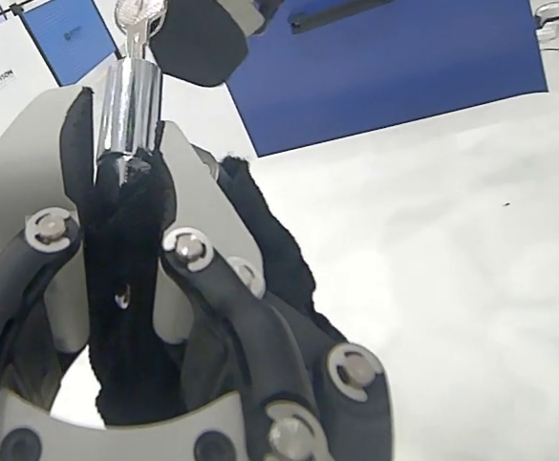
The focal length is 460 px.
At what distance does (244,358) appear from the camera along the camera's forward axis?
0.077 meters

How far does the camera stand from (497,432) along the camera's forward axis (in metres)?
0.344

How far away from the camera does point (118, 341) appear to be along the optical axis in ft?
0.362

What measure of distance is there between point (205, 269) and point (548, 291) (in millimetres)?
383

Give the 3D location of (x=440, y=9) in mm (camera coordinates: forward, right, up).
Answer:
(630, 210, 283)

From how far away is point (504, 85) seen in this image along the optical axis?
0.683 m

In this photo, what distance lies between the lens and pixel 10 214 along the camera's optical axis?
0.286ft

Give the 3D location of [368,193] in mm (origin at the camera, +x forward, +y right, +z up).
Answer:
(573, 97, 44)

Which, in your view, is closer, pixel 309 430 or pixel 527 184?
pixel 309 430

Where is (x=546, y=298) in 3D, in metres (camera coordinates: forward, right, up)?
(0.409, 0.185, -0.045)

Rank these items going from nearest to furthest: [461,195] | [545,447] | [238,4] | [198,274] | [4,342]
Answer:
[4,342], [198,274], [238,4], [545,447], [461,195]

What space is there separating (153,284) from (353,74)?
647mm

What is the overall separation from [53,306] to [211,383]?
3.1 centimetres

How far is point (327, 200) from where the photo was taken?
23.15 inches

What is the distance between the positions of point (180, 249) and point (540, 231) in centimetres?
43.6

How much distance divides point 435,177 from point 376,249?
123mm

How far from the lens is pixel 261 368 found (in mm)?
76

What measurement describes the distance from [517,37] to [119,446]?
72.1 cm

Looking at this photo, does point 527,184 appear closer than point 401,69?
Yes

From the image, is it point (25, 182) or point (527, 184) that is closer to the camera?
point (25, 182)

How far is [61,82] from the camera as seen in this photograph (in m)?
4.280

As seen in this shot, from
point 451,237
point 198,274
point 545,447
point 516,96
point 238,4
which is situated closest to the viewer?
point 198,274

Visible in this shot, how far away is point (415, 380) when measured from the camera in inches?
15.15
